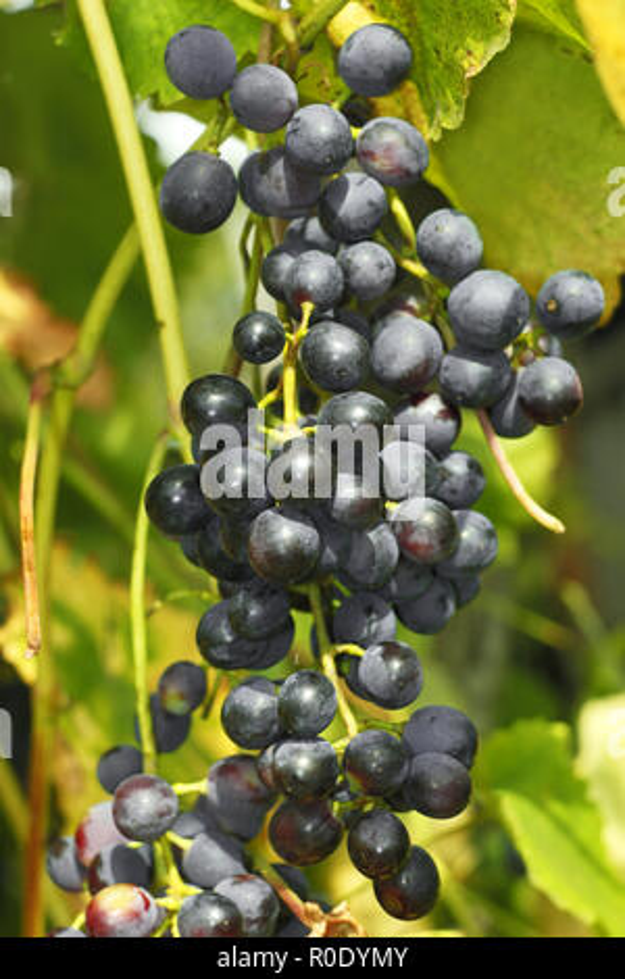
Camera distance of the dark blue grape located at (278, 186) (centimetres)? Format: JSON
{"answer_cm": 33}
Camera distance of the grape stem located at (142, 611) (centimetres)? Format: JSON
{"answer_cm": 35}
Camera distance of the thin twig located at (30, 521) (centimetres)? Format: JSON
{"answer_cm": 33}
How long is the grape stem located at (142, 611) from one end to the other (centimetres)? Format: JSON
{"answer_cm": 7}
